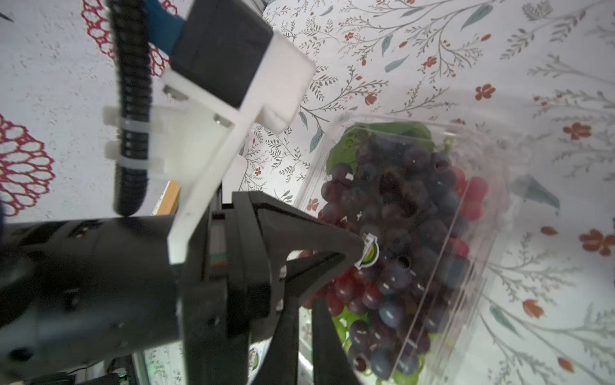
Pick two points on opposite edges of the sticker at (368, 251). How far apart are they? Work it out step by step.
Actual size: about 2.2 cm
Opposite edges: (365, 267), (373, 235)
Size in pixels = sqrt((373 - 365)^2 + (267 - 235)^2) = 33 px
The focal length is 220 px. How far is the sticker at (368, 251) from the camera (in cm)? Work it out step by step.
Distance = focal length * actual size / size in pixels = 220 * 2.2 / 33 = 14.7 cm
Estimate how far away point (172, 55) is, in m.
0.068
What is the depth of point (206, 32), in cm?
6.9
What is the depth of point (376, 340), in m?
0.151
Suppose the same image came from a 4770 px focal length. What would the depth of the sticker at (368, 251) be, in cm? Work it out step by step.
Distance = focal length * actual size / size in pixels = 4770 * 2.2 / 33 = 318.0 cm
